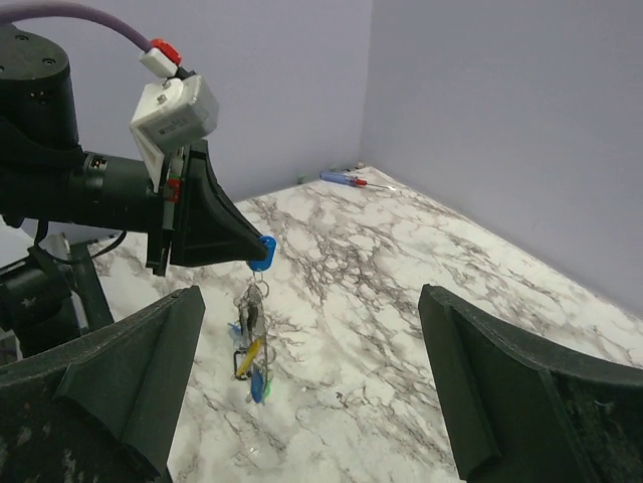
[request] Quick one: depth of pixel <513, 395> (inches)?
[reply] Its depth is about 3.0 in.
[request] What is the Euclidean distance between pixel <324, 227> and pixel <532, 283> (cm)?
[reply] Looks like 40.6 cm.
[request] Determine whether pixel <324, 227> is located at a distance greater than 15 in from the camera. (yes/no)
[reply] yes
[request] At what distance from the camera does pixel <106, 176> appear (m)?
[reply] Estimated at 0.277 m.
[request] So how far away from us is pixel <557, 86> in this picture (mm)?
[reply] The camera is 644 mm from pixel <557, 86>.
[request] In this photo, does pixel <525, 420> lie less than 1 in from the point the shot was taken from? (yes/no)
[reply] no
